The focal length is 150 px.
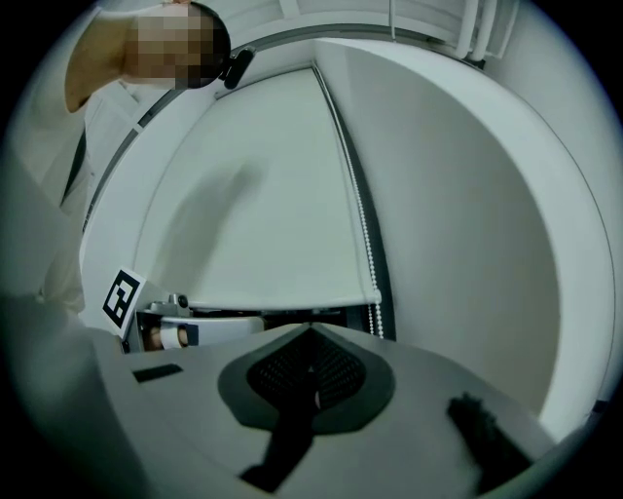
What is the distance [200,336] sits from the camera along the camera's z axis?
0.10 meters

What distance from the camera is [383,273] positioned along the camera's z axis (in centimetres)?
24.1

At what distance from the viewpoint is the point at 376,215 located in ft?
0.88

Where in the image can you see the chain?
(371, 263)

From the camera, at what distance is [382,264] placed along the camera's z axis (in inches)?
9.63
